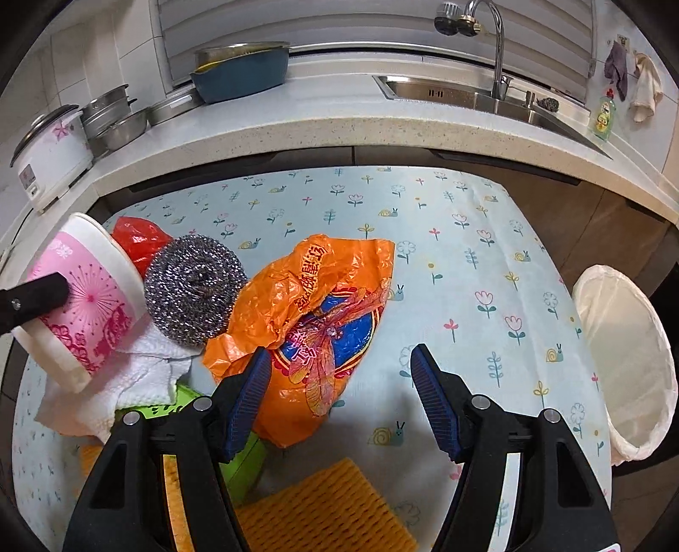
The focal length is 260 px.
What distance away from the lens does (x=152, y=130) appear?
18.20 inches

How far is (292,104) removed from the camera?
0.34 meters

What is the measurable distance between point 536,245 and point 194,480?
0.977 ft

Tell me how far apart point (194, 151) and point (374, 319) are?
0.34 m

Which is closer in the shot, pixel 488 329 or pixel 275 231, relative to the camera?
pixel 488 329

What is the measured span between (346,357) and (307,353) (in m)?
0.02

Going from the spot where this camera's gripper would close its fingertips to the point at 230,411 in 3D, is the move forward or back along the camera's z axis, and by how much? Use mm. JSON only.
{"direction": "back", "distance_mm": 56}

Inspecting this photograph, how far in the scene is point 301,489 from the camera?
0.10 meters

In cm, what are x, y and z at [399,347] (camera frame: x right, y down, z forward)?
(3.6, 3.9, 15.9)

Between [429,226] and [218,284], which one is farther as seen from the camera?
[429,226]

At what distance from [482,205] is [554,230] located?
0.30 meters

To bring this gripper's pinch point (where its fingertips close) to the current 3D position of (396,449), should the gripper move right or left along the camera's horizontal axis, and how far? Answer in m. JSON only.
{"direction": "right", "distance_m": 0.028}

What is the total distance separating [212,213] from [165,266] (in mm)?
163

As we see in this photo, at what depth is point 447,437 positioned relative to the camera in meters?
0.07

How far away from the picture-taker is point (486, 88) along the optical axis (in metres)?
0.59

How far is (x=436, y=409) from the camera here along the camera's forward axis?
0.272 ft

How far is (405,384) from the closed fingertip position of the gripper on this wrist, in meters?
0.04

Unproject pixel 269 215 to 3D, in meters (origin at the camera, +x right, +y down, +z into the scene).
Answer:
(-0.074, -0.072, 0.258)

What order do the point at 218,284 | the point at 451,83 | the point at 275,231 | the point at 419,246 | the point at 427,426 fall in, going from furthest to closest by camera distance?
the point at 451,83, the point at 275,231, the point at 419,246, the point at 218,284, the point at 427,426

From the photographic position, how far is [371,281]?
17.8 centimetres

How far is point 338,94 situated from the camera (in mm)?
375

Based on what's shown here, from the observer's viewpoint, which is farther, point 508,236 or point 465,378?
point 508,236

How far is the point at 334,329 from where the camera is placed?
0.16 m

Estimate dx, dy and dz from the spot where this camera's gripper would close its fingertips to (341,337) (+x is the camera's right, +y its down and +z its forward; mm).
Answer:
(-1, -5, 28)

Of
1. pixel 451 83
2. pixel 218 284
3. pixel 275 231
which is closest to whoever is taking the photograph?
pixel 218 284

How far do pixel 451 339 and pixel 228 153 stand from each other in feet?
1.14

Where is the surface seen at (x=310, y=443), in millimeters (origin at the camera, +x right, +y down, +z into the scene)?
(-17, 87, 125)
